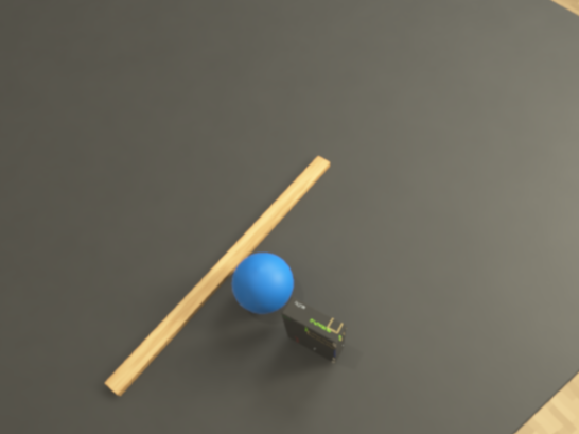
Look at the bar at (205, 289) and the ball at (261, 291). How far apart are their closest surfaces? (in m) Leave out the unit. 0.020
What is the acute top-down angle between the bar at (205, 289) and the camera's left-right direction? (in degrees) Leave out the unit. 52
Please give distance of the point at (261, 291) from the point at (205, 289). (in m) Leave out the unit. 0.074
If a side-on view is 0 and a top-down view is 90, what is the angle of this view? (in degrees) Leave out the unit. 57
